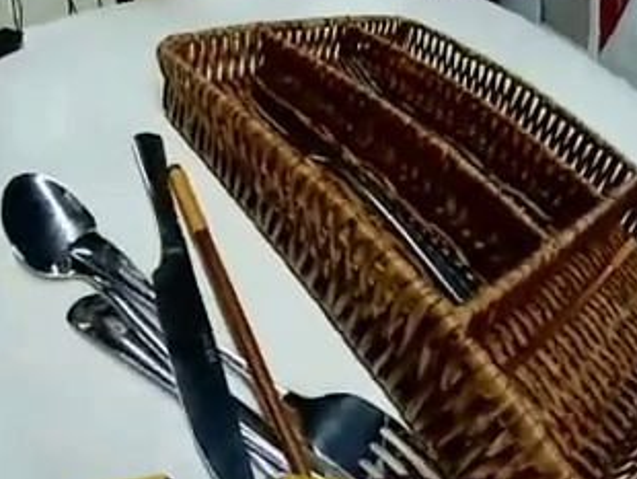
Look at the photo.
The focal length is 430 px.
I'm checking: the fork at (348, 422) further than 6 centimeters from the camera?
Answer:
Yes
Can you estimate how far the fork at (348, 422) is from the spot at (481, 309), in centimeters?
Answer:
6.0 centimeters
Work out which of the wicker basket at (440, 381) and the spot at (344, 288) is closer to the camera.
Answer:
The wicker basket at (440, 381)
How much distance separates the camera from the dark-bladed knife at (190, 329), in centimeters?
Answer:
16.2 centimeters
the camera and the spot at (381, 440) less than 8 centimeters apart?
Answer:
No
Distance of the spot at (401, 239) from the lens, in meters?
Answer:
0.220 meters
